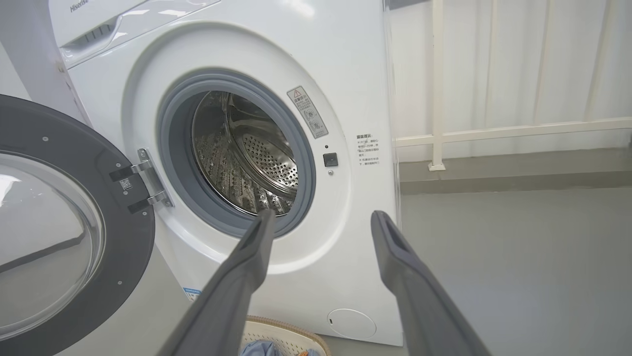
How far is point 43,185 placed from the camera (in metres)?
0.370

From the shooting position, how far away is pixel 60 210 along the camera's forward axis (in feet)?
1.283

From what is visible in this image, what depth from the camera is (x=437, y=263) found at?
2.369 ft

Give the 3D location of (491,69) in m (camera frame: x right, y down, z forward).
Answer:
(0.657, -0.400, 0.877)

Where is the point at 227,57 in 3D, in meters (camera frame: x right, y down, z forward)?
(-0.126, -0.178, 0.356)

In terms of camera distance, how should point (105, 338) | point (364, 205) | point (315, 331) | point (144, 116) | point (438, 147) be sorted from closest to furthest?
point (364, 205)
point (144, 116)
point (315, 331)
point (105, 338)
point (438, 147)

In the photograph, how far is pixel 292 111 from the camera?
0.367 metres

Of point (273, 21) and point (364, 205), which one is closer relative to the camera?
point (273, 21)

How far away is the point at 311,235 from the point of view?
0.463 meters

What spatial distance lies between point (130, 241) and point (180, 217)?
101 mm

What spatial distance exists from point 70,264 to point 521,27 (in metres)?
1.380

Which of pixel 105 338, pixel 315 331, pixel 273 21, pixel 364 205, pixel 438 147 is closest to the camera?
pixel 273 21

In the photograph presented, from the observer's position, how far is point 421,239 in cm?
83.4

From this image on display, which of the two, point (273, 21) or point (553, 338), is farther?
point (553, 338)

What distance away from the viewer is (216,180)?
0.603 m

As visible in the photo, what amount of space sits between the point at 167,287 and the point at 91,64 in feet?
2.333

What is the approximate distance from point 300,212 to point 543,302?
61.1cm

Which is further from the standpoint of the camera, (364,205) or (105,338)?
(105,338)

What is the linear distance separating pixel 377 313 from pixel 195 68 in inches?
21.49

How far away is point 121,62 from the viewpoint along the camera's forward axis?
402mm

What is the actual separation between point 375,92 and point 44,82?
5.644ft

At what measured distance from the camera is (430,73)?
94.0cm

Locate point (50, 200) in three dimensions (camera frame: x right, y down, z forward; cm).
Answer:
(-42.6, 3.4, 37.9)
